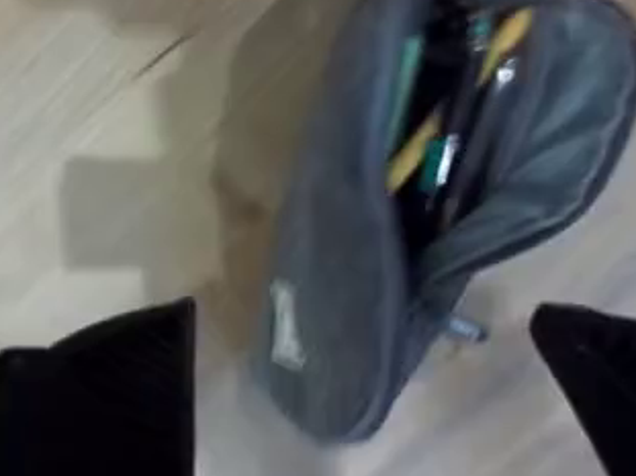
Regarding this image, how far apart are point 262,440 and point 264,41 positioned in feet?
0.66

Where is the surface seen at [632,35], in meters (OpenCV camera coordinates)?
(0.118, -0.077, 0.309)

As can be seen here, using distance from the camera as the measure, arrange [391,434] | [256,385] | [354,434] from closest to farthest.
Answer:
[354,434], [256,385], [391,434]

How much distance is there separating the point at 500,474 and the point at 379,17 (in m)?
0.26

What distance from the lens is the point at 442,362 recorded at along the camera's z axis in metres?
0.40

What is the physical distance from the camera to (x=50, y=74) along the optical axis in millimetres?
325

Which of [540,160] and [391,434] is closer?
[540,160]

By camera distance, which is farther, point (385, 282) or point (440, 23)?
point (440, 23)

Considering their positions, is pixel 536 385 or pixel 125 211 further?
pixel 536 385

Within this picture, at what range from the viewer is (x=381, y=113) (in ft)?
0.95

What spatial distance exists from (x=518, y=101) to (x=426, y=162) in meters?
0.05

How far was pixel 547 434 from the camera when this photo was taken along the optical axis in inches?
16.86

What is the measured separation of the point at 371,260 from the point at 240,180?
0.10 m

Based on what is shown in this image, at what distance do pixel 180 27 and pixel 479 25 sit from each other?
128 millimetres

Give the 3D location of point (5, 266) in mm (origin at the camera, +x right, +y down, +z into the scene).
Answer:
(-148, 13, 335)

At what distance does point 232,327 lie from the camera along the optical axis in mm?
371

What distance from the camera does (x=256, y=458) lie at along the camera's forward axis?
0.39 metres

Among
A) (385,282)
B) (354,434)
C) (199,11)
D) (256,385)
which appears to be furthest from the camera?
(256,385)

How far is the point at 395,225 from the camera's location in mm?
292

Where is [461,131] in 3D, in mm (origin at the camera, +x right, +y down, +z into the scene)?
(59, -45, 333)

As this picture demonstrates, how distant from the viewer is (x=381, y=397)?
0.30 m

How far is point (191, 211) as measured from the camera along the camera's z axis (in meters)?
0.35

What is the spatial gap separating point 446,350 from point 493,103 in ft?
0.44
